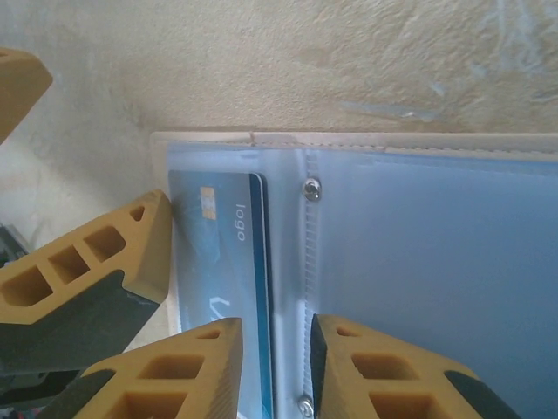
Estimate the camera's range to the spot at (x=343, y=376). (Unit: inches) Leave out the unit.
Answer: 2.5
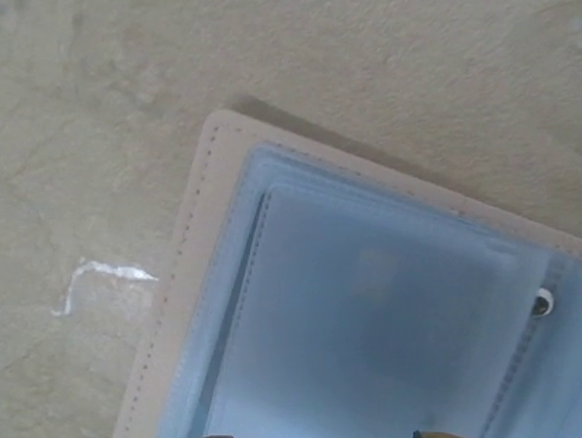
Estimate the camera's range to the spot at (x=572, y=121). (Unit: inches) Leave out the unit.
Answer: 4.5
